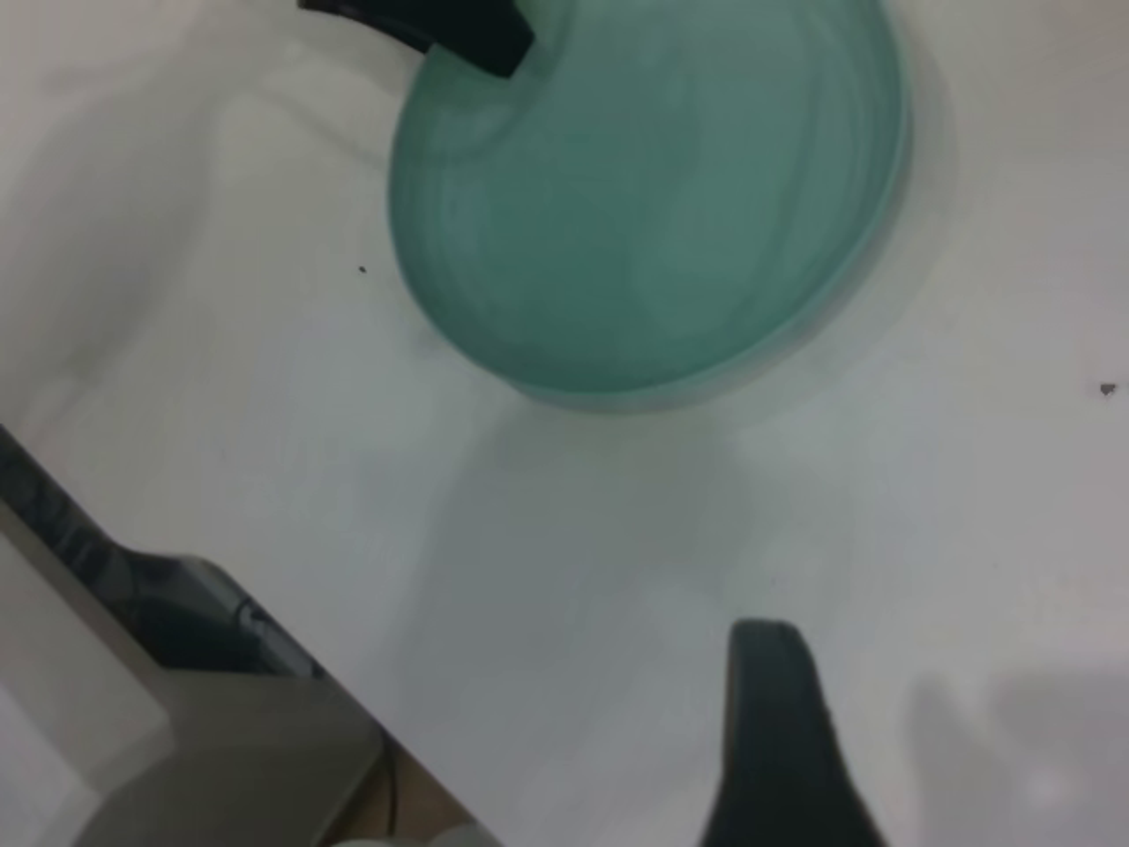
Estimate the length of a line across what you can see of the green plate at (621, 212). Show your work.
Actual span ≈ 19.2 cm
Opposite edges: (390, 200), (888, 200)
Apparent span = 888 − 390 = 498 px
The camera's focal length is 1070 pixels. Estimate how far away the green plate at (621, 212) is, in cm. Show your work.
Distance from the camera = focal length × actual span ÷ apparent span = 1070 × 19.2 ÷ 498 = 41.3 cm
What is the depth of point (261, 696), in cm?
113.4
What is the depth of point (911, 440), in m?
0.356
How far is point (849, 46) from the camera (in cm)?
38.3
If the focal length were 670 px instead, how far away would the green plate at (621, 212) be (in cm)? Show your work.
Distance from the camera = focal length × actual span ÷ apparent span = 670 × 19.2 ÷ 498 = 25.8 cm
